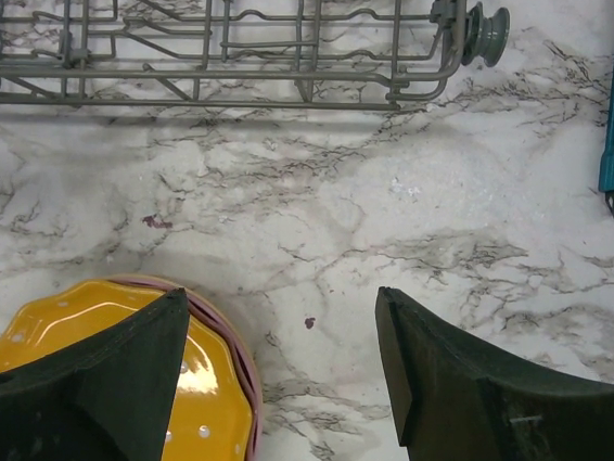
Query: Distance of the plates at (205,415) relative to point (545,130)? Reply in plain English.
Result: Point (545,130) and the plates at (205,415) sit about 320 millimetres from each other.
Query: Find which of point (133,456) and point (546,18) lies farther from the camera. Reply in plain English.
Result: Seen from the camera, of point (133,456) and point (546,18) the further one is point (546,18).
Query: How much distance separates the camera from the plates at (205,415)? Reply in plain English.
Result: In this image, the depth of the plates at (205,415) is roughly 291 millimetres.
